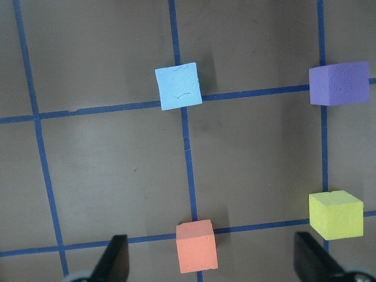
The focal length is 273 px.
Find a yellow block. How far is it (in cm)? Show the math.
Location: (335, 215)
Edges: (310, 217), (363, 212)
Size in the image = √((363 - 310)² + (217 - 212)²) = 53 px
Actual size ≈ 8.5 cm
Depth = focal length · actual size / size in the image = 273 · 8.5 / 53 = 43.8 cm
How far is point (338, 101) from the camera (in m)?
0.40
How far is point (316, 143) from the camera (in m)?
0.47
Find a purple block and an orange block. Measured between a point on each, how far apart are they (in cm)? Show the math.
Purple block: pixel (339, 85), depth ≈ 39.4 cm
Orange block: pixel (195, 245), depth ≈ 43.2 cm
Offset across the image ≈ 32.2 cm
Depth offset = 43.2 - 39.4 = 3.8 cm
Distance = √(offset across the image² + depth offset²) = √(32.2² + 3.8²) = 32.4 cm
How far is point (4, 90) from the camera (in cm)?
44.5
